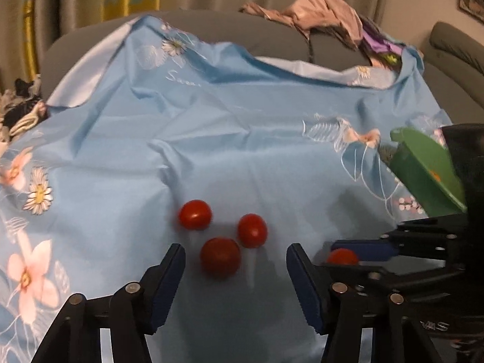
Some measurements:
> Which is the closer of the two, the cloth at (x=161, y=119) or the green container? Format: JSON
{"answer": "green container"}
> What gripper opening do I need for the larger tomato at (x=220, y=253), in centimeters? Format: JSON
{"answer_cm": 3.0}
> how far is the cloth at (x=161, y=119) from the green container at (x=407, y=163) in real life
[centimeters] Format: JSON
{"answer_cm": 35.8}
